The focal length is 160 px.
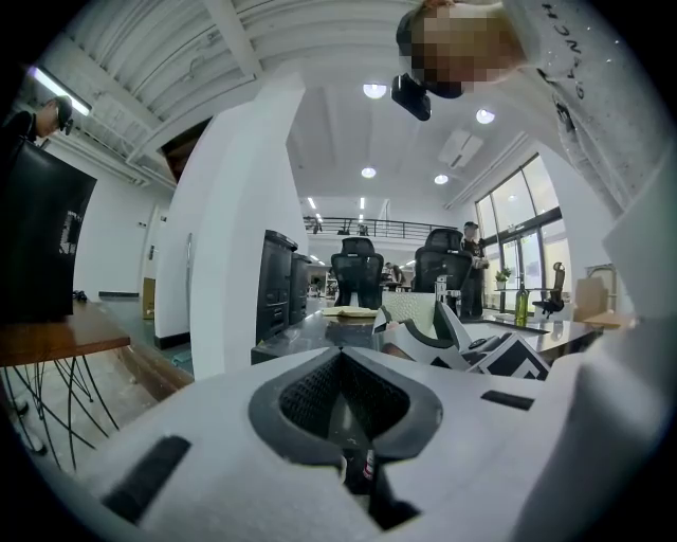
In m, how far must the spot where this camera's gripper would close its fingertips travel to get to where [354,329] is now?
0.279

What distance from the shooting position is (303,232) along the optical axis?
12.743 feet

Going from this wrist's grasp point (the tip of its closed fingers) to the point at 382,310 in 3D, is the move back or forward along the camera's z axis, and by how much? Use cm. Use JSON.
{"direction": "forward", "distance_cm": 9.1}

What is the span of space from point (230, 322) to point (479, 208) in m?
8.473

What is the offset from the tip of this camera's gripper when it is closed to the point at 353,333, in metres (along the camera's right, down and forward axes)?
(0.024, 0.084, 0.219)

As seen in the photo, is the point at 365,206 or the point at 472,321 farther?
the point at 365,206

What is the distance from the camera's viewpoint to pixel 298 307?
189.6 cm

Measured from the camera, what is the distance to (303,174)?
5.994 metres

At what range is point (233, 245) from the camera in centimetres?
56.8

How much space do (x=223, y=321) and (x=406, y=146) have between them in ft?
21.285

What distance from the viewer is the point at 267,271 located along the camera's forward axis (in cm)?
110.5

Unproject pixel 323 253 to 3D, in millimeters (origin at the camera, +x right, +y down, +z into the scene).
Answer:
(-626, -661, 6260)

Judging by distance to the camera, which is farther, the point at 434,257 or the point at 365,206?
the point at 365,206

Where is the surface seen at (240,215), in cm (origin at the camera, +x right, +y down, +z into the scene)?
(-41.2, -23.0, 58.9)

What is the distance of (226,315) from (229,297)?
7.3cm

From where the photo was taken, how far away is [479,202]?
17.131ft

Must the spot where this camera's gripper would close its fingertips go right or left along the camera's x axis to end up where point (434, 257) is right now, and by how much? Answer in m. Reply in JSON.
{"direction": "right", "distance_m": 0.682}

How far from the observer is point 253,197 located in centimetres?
65.8

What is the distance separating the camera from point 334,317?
524 millimetres

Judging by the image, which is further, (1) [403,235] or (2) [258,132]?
(1) [403,235]

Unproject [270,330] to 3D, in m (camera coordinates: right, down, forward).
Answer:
(-0.521, 0.461, 1.115)

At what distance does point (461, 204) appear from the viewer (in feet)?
18.863

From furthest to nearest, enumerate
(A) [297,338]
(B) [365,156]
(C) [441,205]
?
(C) [441,205] > (B) [365,156] > (A) [297,338]

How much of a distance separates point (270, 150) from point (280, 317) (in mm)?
1191

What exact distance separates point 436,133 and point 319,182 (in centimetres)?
470.9

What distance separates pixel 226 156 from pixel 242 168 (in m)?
0.203

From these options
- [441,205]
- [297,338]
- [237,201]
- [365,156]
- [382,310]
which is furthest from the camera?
[441,205]
